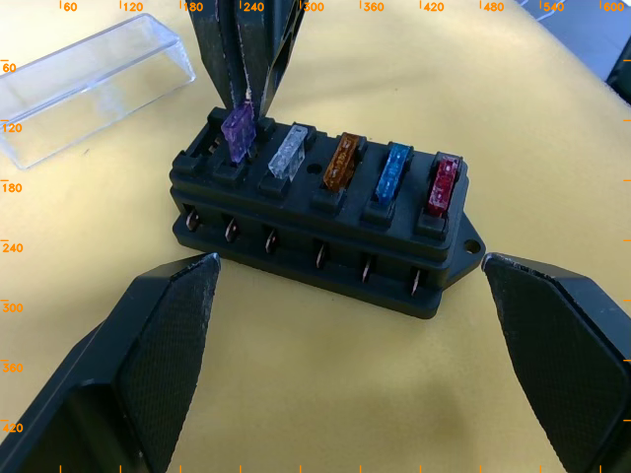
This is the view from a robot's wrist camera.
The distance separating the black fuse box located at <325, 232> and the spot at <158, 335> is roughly 0.066 metres.
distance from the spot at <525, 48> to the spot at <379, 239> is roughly 0.172 metres
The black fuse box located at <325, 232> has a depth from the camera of 0.123 metres.
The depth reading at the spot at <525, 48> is 0.215 metres.
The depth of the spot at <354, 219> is 0.118 metres.
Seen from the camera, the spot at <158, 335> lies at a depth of 0.068 metres.
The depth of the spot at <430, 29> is 0.229 metres.
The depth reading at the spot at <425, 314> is 0.123 metres.
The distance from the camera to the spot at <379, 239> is 0.117 metres.
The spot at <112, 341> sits 0.061 metres from the camera.
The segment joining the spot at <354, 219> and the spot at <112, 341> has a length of 0.074 metres.
